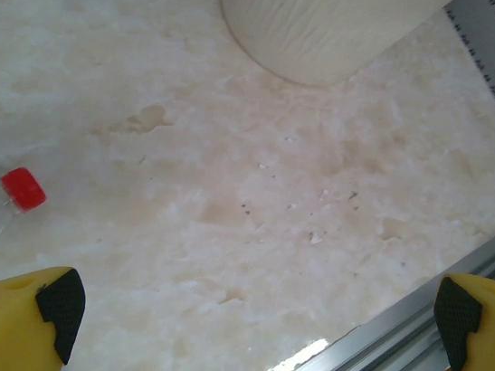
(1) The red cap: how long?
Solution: 31 mm
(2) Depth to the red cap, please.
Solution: 258 mm
